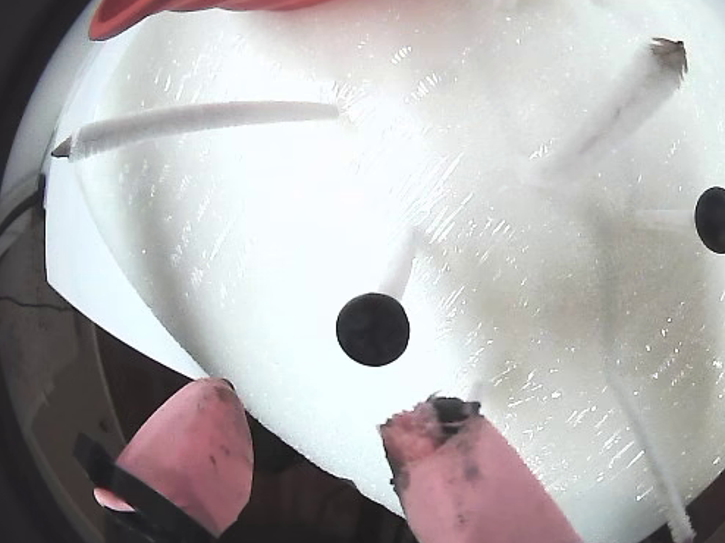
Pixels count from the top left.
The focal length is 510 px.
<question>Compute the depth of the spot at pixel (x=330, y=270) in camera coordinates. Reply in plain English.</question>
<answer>The distance between the lens and the spot at pixel (x=330, y=270) is 14.3 centimeters.</answer>
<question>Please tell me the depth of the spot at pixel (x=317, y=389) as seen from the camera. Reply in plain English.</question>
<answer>In camera coordinates, the spot at pixel (x=317, y=389) has a depth of 13.8 centimeters.</answer>
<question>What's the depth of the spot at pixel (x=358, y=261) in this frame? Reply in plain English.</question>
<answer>Measured from the camera, the spot at pixel (x=358, y=261) is 14.5 centimeters away.</answer>
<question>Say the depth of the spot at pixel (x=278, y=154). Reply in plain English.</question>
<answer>Looking through the camera, the spot at pixel (x=278, y=154) is about 14.6 centimeters away.</answer>
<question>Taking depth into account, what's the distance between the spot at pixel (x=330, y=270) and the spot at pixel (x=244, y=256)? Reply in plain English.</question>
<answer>The estimated distance from the spot at pixel (x=244, y=256) to the spot at pixel (x=330, y=270) is 2.4 centimeters.</answer>
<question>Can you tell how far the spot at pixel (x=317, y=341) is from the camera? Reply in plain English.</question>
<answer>Relative to the camera, the spot at pixel (x=317, y=341) sits at a depth of 14.0 centimeters.</answer>
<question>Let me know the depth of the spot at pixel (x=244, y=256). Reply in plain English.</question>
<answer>Looking through the camera, the spot at pixel (x=244, y=256) is about 14.1 centimeters away.</answer>
